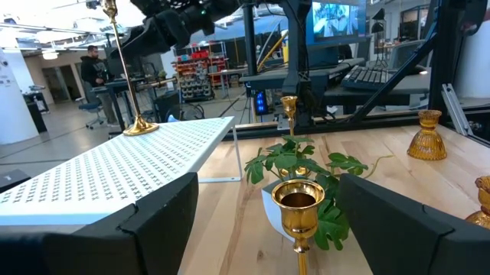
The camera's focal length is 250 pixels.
The brass candle stick holder at (x=142, y=127) sideways from the fingers: how far?
Roughly 8.1 inches to the left.

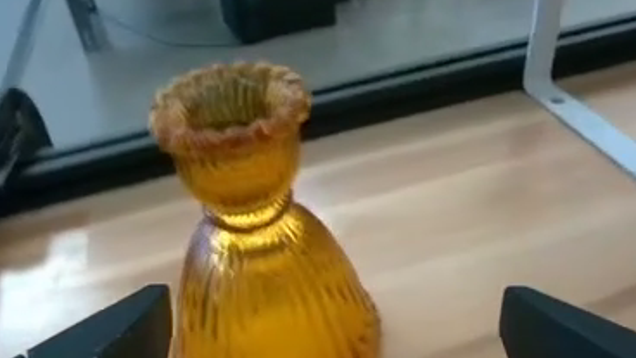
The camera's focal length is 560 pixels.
The tall holder at (x=277, y=324) sideways from the fingers: how far?
Roughly 0.5 inches to the left.

